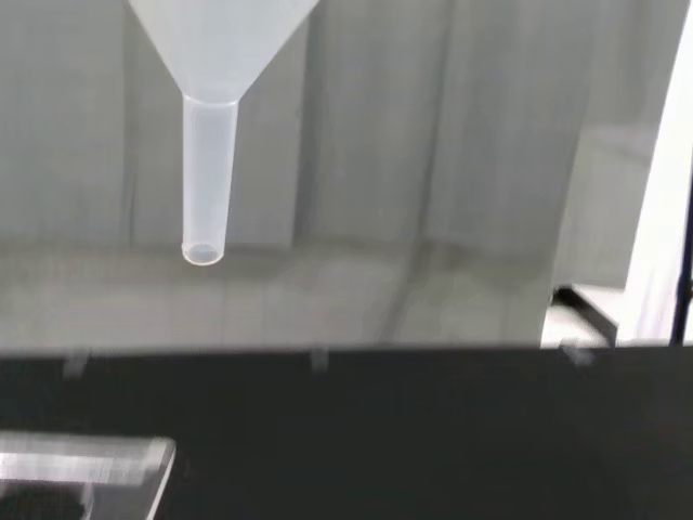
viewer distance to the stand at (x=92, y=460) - 50.6 cm.
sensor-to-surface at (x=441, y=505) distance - 48.9 cm.
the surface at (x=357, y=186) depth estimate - 103.9 cm.
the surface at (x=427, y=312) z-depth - 115.9 cm.
